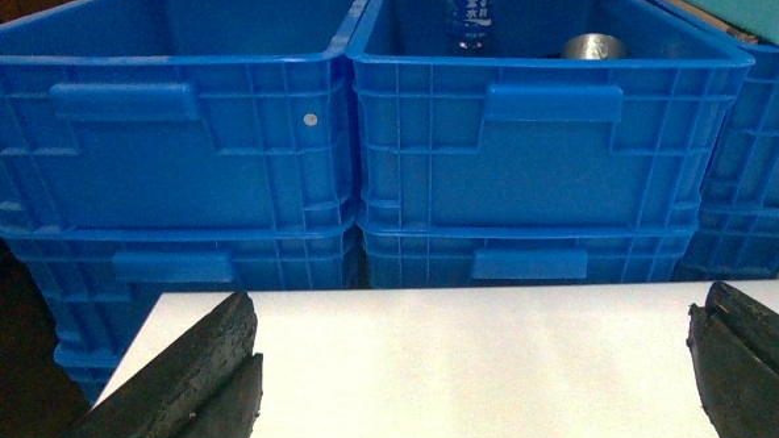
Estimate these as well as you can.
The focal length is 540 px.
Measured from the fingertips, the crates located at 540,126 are 345 millimetres away.
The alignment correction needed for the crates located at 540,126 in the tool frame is 79 millimetres right and 102 millimetres down.
